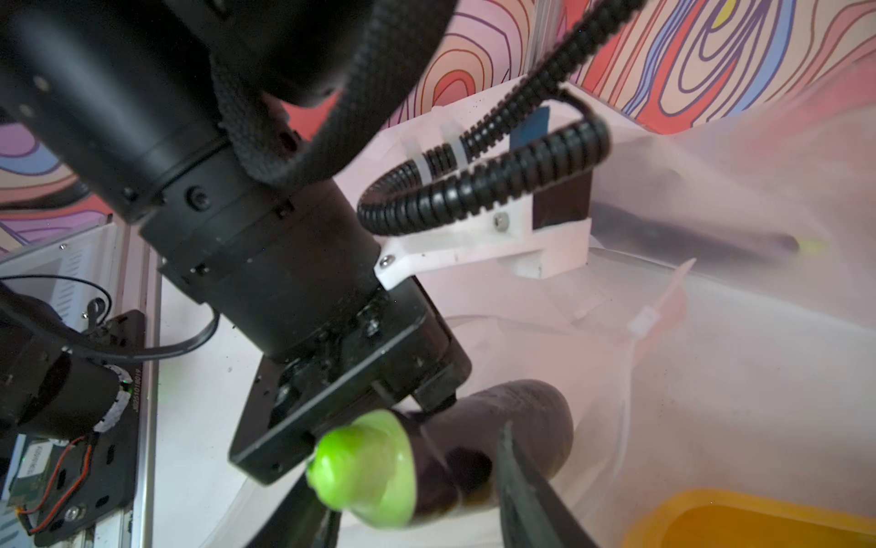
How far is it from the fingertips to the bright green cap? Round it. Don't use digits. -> four centimetres
